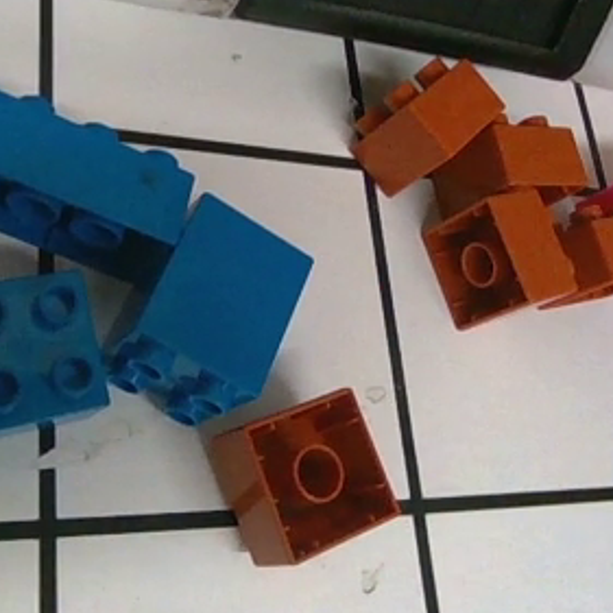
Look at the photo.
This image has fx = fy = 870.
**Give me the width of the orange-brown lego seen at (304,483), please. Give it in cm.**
~3.7 centimetres

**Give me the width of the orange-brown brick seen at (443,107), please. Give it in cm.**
~2.5 centimetres

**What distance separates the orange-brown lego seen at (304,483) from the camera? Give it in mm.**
~207 millimetres

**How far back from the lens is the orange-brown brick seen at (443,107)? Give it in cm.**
~24.4 centimetres

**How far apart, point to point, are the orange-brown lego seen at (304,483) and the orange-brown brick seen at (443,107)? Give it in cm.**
~11.1 centimetres

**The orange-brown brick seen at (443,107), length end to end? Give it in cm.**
~4.2 centimetres

